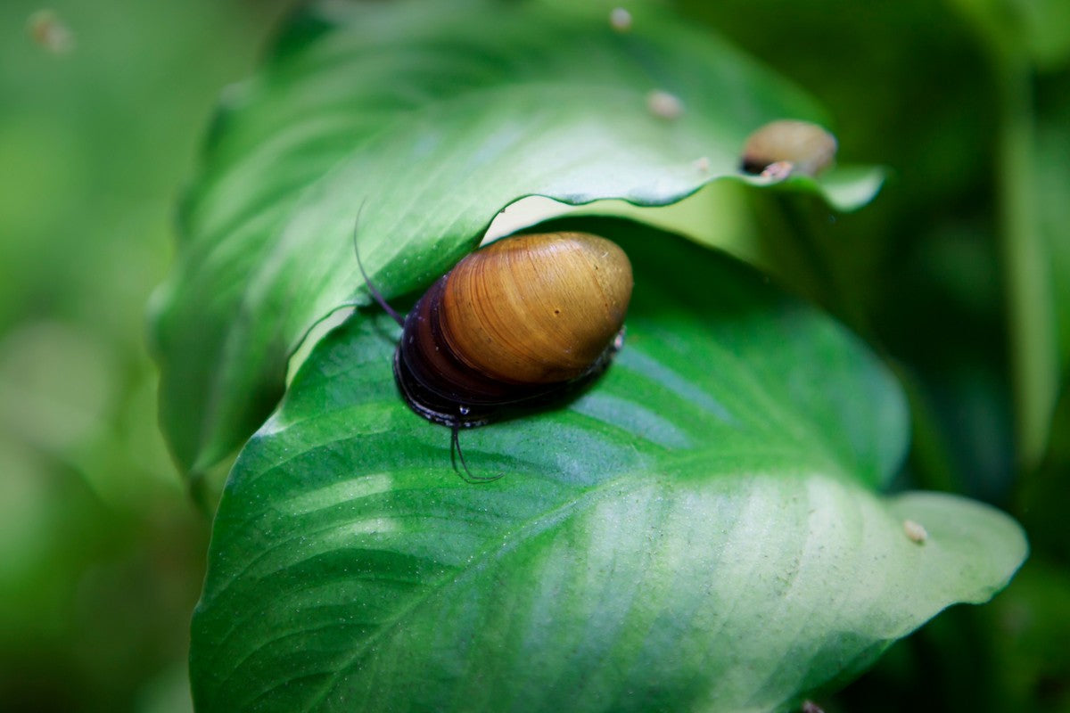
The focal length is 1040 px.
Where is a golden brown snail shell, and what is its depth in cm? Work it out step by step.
Location: (514, 327)
Edges: (400, 389), (627, 261)
Size in pixels = √((627 - 400)² + (389 - 261)²) = 261 px
Actual size ≈ 2.2 cm
Depth = focal length · actual size / size in pixels = 1040 · 2.2 / 261 = 8.8 cm
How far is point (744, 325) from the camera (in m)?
0.103
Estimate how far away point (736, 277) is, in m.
0.104
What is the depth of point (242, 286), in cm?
10.0
